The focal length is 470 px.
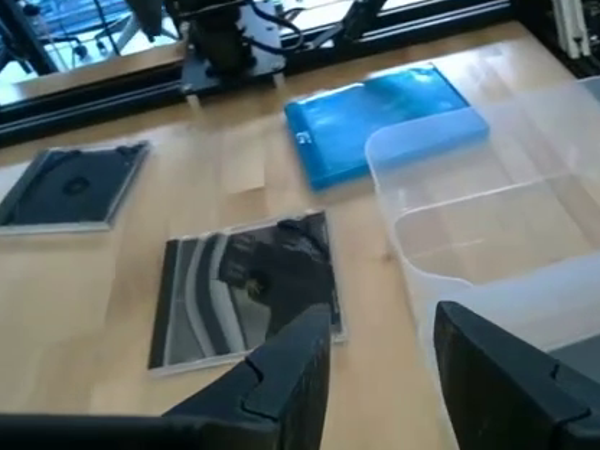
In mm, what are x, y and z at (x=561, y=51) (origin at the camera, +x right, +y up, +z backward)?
(286, 190, -498)

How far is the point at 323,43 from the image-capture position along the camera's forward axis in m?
0.57

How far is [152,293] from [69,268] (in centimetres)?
9.8

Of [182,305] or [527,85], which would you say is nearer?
[182,305]

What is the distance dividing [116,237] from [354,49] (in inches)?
13.76

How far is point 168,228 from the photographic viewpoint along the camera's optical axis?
17.37 inches

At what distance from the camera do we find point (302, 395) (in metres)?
0.07

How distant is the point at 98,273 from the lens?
42.0 cm

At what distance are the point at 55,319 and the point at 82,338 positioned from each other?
39 mm

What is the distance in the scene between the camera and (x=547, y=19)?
52.7cm

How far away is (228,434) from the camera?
0.134 ft

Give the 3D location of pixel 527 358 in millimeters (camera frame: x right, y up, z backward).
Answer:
(36, -21, -72)

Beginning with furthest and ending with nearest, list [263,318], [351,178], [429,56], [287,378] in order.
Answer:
[429,56]
[351,178]
[263,318]
[287,378]

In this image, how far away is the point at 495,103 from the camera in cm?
46.0

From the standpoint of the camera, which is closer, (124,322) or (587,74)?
(124,322)

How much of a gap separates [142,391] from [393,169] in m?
0.28

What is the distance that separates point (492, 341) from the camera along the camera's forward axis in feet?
0.26

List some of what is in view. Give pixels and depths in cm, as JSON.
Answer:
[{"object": "silvery disc", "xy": [244, 296], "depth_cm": 36.7}]
